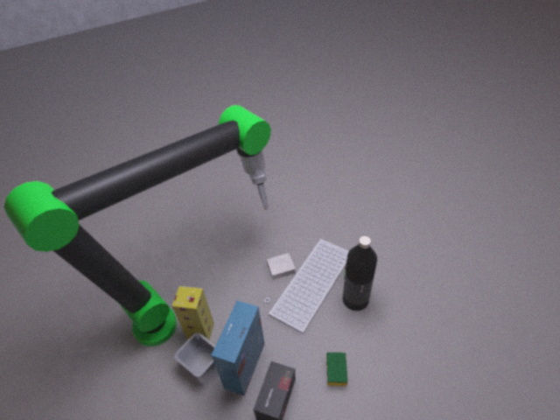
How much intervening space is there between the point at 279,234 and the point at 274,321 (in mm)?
360

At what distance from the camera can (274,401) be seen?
1.113 metres

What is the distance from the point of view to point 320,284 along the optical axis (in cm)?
142.7

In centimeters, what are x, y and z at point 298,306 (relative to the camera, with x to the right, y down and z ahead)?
(6.1, 31.4, 137.2)

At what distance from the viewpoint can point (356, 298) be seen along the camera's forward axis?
4.316 ft

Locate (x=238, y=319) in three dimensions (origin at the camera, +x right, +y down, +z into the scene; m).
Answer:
(-0.110, 0.291, 1.117)

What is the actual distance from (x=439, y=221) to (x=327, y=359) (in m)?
0.718

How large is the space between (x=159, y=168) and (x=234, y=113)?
0.290m

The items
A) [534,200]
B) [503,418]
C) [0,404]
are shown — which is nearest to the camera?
[503,418]

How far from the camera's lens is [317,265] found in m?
1.479

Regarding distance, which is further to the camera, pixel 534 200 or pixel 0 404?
pixel 534 200

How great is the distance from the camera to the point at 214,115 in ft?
7.102

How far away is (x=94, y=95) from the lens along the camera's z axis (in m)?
2.348

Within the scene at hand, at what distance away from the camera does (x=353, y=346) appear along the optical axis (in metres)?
1.290

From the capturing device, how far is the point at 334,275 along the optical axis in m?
1.448

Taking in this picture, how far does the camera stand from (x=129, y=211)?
172.6 centimetres

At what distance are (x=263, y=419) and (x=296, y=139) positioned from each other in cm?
124.9

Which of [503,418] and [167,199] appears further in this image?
[167,199]

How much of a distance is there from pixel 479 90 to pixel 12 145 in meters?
2.373

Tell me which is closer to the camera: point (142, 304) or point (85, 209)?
point (85, 209)

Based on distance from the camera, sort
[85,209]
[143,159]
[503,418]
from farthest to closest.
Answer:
[503,418]
[143,159]
[85,209]

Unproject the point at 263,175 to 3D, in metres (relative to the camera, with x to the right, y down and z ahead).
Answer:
(-0.049, -0.106, 1.289)

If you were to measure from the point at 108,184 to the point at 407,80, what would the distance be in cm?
186.3
